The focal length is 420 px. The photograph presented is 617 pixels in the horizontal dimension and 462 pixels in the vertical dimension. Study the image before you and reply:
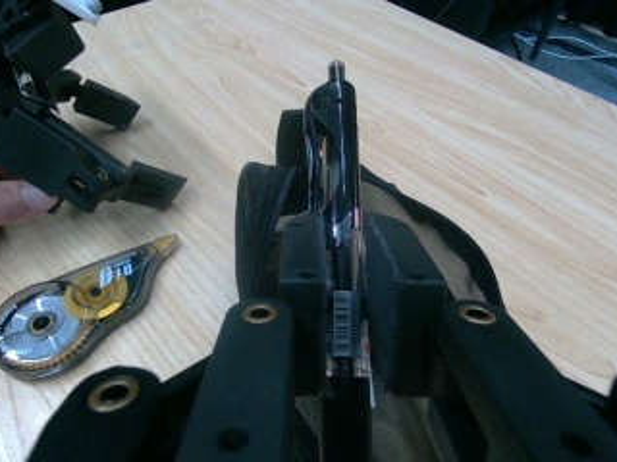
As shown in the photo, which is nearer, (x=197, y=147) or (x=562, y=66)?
(x=197, y=147)

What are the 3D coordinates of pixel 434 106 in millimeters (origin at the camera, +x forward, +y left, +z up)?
(357, -107, 106)

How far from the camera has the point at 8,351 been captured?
0.618 feet

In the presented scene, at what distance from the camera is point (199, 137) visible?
316 millimetres

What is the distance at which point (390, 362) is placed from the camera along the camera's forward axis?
0.079 m

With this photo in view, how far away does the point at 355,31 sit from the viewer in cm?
43.6

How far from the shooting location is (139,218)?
10.35 inches

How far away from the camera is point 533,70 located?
405mm

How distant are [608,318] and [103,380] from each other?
26.6 centimetres

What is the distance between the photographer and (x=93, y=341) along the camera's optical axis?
203 millimetres

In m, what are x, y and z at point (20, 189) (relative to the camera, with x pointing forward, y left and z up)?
(0.214, 0.150, 0.022)

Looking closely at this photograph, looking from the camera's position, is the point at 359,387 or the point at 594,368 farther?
the point at 594,368

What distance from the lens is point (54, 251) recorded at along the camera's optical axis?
243mm

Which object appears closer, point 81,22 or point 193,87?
point 193,87

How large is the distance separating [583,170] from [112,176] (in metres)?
0.324

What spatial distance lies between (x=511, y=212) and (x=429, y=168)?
0.210 ft

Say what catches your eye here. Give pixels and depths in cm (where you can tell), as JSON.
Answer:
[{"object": "wooden table", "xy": [521, 164], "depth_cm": 31.6}, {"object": "clear correction tape dispenser", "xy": [72, 310]}, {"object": "glossy black pen", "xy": [332, 164], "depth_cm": 11.5}, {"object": "open black pouch", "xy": [255, 222], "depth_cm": 17.4}]

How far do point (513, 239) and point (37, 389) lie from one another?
0.910ft
